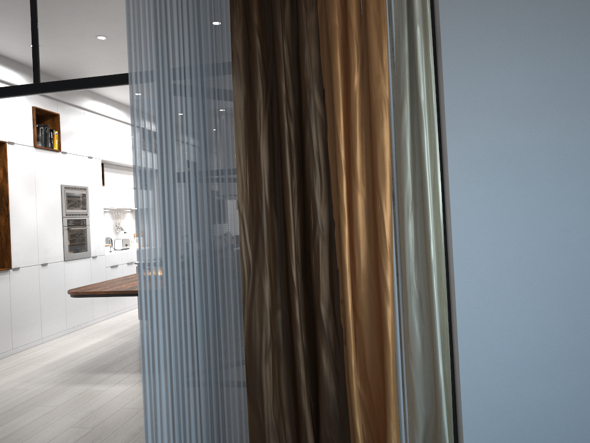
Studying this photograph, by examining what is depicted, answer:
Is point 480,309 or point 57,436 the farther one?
point 57,436

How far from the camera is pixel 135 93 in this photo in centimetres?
232

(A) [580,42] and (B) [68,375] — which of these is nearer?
(A) [580,42]

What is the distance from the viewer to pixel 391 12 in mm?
2097

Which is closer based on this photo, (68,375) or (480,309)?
(480,309)

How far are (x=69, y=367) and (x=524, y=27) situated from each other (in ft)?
16.2

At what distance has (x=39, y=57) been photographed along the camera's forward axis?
271cm

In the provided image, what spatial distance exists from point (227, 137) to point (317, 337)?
3.06 ft

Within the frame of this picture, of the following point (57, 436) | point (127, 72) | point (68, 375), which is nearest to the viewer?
point (127, 72)

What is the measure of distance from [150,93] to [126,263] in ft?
21.2

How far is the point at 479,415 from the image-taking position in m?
2.07

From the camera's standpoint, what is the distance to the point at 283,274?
210cm

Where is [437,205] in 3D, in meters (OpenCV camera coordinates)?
(0.57, -0.01, 2.04)

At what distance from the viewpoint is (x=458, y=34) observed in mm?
2099

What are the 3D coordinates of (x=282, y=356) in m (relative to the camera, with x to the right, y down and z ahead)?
(-0.05, 0.60, 2.08)

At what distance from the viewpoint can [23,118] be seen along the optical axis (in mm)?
6084

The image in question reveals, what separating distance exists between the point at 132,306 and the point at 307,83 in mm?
7140

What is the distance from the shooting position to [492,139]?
2069 millimetres

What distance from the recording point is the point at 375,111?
2.04 metres

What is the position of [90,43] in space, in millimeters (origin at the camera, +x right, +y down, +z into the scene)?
(-1063, -853, 2650)

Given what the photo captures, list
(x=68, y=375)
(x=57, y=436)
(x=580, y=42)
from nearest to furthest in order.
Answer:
(x=580, y=42), (x=57, y=436), (x=68, y=375)

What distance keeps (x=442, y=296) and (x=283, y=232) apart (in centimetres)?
69

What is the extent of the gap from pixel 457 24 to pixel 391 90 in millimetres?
385
